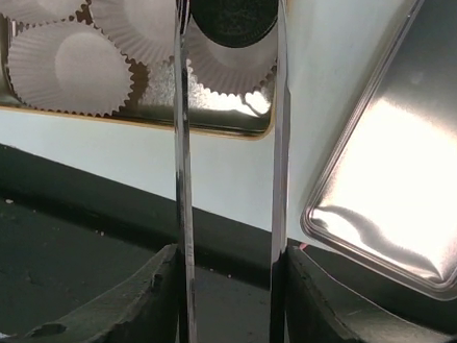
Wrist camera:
When the lid at pixel (429, 175) is pulled away from the paper cup at pixel (222, 60), which side of the lid at pixel (429, 175) goes last, left or right? -> left
In this photo, which edge of the lid at pixel (429, 175) faces toward the paper cup at pixel (222, 60): left or right? -> left
